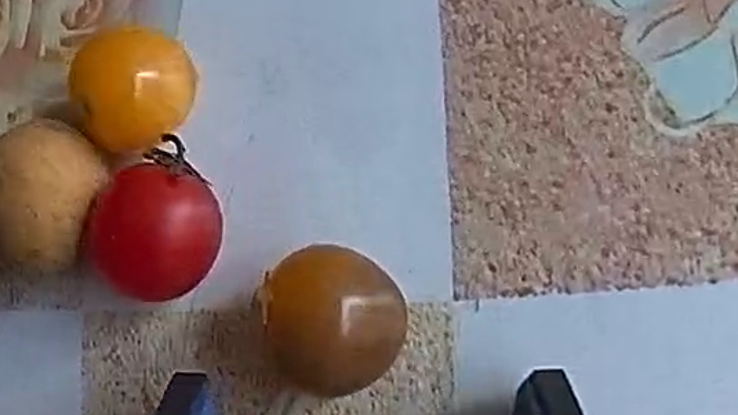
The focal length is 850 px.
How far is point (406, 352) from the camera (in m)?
0.132
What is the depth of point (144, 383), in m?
0.140
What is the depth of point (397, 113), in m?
0.140
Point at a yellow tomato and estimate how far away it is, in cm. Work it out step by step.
Position in the image: (135, 80)
Endpoints: (79, 121), (184, 51)
Size in pixels = √((184 - 79)² + (121 - 51)²) = 126 px
Actual size ≈ 2.1 cm
Depth = focal length · actual size / size in pixels = 850 · 2.1 / 126 = 14.2 cm
